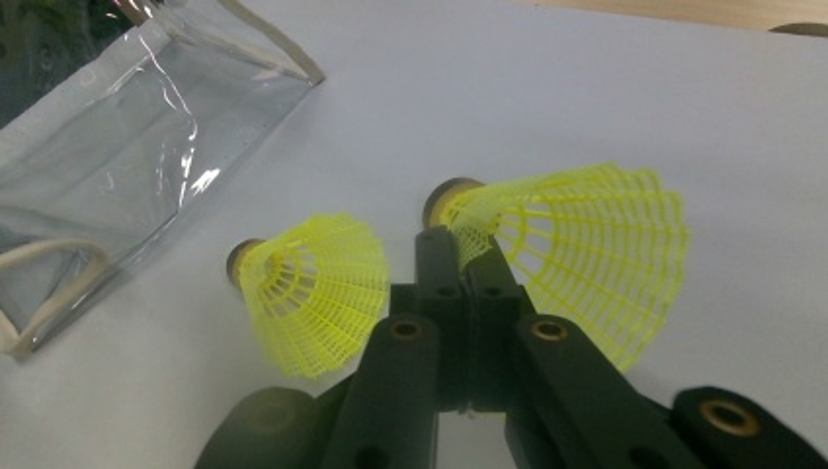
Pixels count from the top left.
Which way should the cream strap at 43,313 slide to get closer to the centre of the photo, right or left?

right

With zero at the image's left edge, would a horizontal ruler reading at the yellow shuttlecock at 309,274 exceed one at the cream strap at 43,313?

yes

